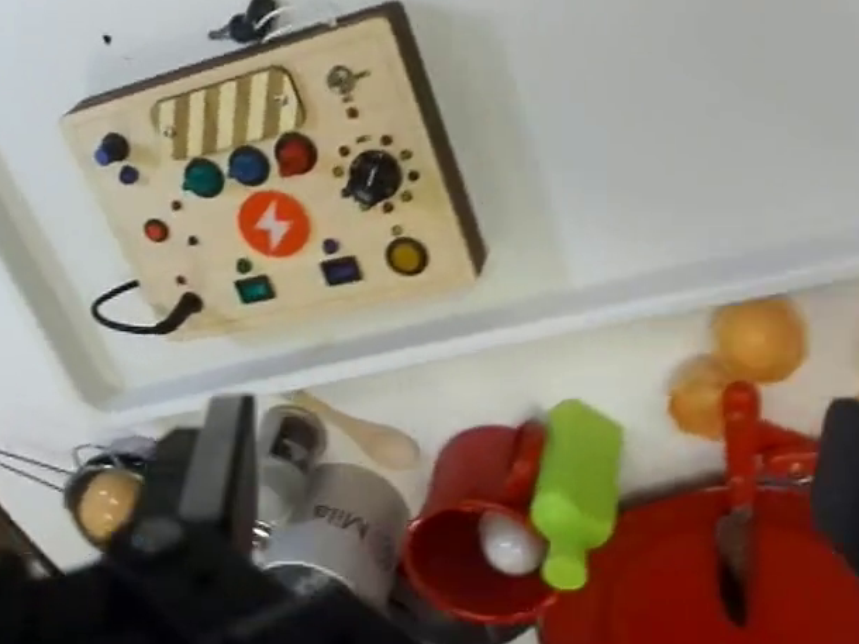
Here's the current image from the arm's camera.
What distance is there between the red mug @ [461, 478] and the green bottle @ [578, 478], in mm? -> 71
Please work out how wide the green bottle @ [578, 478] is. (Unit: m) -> 0.045
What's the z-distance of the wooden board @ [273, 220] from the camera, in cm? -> 55.3
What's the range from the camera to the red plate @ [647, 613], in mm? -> 558
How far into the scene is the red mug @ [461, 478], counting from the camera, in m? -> 0.584
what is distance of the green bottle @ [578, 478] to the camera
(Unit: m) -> 0.542
